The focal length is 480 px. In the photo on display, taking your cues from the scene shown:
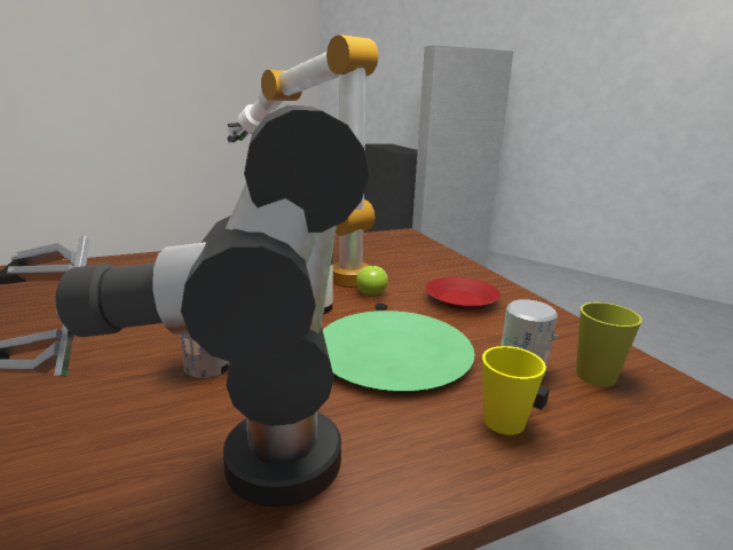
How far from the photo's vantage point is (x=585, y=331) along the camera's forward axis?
72.2cm

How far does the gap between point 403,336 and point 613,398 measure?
34.2 centimetres

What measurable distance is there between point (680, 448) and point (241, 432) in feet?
1.808

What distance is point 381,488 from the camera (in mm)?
533

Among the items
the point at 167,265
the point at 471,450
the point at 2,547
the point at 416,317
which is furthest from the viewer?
the point at 416,317

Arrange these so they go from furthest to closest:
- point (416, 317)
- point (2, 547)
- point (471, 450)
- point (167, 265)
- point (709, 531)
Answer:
point (709, 531), point (416, 317), point (471, 450), point (2, 547), point (167, 265)

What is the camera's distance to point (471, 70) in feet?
8.726

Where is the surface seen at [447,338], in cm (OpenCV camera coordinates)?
(14.2, 11.2, 84.2)

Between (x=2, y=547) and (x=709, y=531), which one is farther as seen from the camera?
(x=709, y=531)

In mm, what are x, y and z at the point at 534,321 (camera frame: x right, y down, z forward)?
(246, 68, 701)

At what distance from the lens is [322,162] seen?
1.292ft

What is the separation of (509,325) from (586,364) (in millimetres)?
135

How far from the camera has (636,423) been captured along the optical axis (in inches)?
25.77

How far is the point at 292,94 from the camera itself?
1.182 meters

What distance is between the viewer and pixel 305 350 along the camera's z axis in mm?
453

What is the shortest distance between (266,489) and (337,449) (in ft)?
0.290

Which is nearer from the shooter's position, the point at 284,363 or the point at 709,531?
the point at 284,363

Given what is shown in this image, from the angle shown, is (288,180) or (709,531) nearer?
(288,180)

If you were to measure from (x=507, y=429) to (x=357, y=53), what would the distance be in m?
0.717

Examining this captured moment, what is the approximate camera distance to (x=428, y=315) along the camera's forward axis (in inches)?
37.46

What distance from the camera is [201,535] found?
0.471m

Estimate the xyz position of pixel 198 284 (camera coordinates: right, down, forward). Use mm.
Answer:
(-126, 7, 359)

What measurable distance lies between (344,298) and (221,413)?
0.421 m
